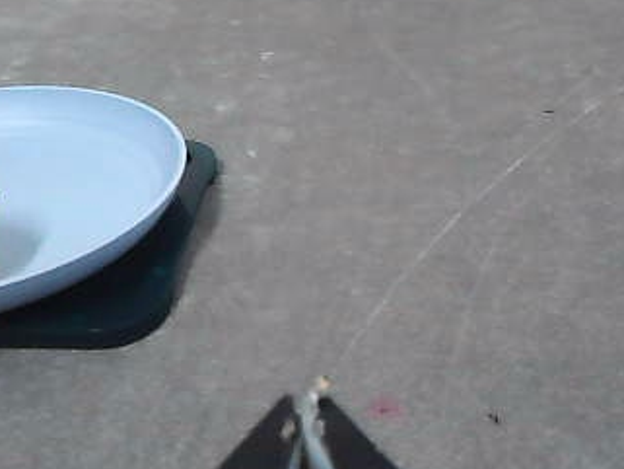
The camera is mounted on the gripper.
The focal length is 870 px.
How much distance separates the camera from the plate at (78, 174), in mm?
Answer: approximately 422 mm
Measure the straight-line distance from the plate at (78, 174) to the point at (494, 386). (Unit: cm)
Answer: approximately 23 cm
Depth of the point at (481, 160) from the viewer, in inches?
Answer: approximately 17 in
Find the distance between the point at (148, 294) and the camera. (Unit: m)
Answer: approximately 0.35 m
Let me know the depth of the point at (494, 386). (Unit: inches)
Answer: approximately 12 in
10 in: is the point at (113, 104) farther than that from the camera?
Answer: yes
